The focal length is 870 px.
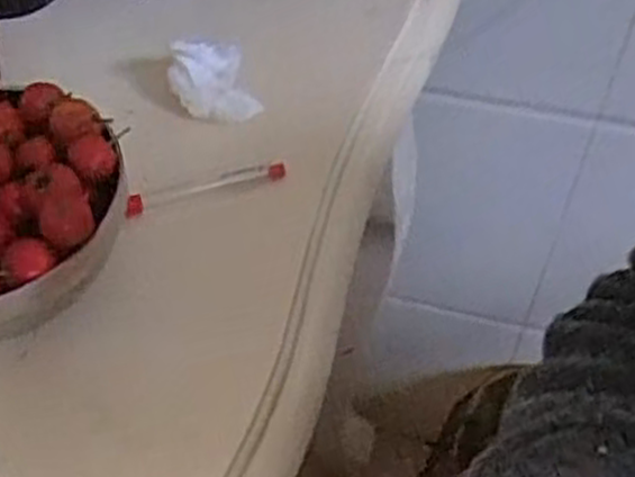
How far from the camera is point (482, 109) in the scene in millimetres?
776

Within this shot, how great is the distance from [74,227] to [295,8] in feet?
0.933

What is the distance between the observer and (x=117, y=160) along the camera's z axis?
16.52 inches

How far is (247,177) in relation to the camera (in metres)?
0.496

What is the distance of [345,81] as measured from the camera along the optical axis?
0.565 m

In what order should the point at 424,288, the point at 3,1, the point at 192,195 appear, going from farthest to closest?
the point at 424,288 > the point at 3,1 > the point at 192,195

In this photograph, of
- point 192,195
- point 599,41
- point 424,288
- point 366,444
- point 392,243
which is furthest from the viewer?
point 366,444

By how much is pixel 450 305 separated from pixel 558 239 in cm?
14.6

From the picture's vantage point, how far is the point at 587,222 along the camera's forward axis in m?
0.867

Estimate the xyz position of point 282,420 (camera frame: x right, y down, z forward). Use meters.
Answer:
(-0.017, 0.086, 0.412)

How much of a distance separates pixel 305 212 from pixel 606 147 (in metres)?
0.398

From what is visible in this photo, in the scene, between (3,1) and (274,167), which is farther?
(3,1)

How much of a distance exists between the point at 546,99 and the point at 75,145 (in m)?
0.463

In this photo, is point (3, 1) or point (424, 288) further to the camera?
point (424, 288)

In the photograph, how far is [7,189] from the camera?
40.8cm

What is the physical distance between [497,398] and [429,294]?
14.4cm

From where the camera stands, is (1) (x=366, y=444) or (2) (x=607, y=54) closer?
(2) (x=607, y=54)

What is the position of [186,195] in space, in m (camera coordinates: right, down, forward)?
(-0.074, -0.024, 0.489)

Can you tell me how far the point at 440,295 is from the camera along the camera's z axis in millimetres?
978

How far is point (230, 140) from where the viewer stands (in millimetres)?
517

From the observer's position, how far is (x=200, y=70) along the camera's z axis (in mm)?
522

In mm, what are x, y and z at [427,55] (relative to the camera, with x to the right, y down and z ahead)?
(72, -120, 600)

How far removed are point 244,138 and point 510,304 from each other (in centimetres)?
53.1
